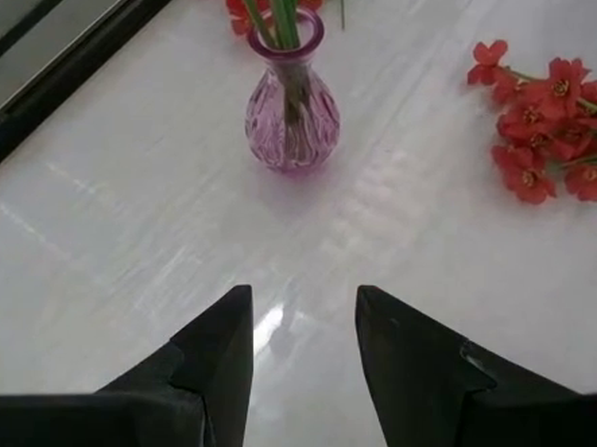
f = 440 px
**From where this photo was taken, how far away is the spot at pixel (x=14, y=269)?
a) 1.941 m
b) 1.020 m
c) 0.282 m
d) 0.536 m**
c

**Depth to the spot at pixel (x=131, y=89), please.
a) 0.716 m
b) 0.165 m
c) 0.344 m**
c

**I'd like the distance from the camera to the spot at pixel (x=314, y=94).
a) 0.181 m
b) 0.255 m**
b

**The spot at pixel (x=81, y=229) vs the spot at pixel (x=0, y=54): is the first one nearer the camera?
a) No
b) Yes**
b

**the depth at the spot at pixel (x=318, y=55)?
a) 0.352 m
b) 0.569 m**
a

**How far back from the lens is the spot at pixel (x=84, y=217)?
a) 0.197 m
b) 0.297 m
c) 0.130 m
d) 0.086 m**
b

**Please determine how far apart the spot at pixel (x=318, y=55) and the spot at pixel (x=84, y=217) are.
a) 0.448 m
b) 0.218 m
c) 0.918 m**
b

